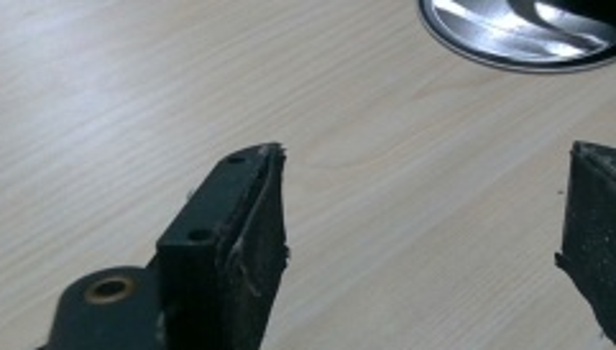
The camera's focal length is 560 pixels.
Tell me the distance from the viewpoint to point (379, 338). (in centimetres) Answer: It's roughly 22 cm from the lens.
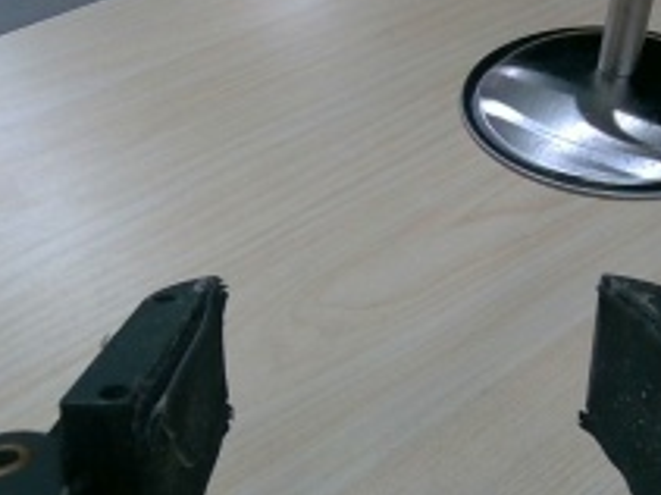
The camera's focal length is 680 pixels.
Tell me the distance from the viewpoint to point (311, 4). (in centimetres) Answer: It's roughly 46 cm from the lens.
